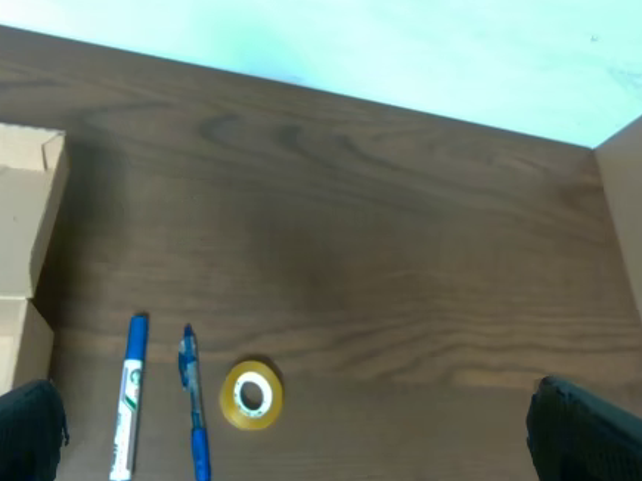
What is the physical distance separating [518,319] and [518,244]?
0.098 metres

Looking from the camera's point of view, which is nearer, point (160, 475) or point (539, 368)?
point (160, 475)

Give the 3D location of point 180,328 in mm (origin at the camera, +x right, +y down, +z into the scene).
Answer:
(-130, 81, 434)

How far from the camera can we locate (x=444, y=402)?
19.08 inches

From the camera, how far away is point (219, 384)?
1.391 ft

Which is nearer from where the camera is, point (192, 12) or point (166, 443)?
point (166, 443)

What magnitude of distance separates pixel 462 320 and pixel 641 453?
0.478 metres

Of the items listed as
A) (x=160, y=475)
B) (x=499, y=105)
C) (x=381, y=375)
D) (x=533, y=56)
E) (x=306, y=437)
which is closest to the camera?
(x=160, y=475)

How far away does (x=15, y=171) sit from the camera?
0.382 metres

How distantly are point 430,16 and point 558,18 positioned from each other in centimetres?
13.5

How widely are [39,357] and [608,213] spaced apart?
2.296 ft

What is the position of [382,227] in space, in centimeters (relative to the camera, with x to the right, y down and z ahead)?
(6.9, -1.4, 54.9)

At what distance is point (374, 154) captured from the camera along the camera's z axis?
58.9 centimetres

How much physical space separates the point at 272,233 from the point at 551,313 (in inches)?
13.35

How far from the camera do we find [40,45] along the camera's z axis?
510 millimetres

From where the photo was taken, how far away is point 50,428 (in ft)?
0.291

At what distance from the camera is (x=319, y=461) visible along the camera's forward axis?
424 mm

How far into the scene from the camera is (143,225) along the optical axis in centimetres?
46.4

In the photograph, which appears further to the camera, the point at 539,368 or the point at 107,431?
the point at 539,368

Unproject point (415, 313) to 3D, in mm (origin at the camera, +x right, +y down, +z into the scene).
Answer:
(99, 78, 515)

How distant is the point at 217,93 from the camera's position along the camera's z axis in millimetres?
557

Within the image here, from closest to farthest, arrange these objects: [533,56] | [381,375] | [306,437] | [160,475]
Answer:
[160,475] < [306,437] < [381,375] < [533,56]

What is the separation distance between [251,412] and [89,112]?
351mm
